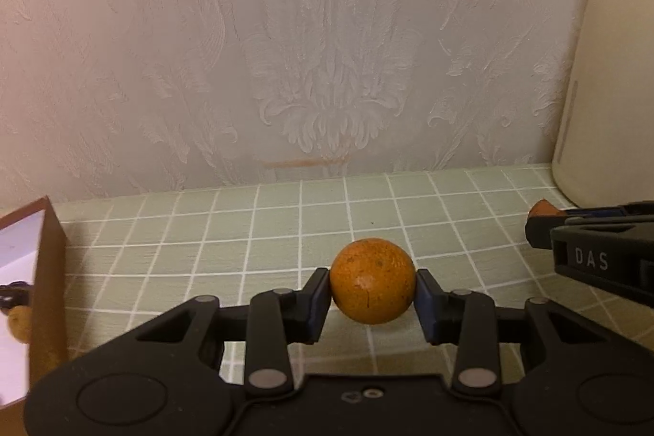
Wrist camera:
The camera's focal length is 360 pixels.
width check, the round orange fruit seen at (370, 274) vs 0.07 m: is it wider
[1] Yes [2] No
[2] No
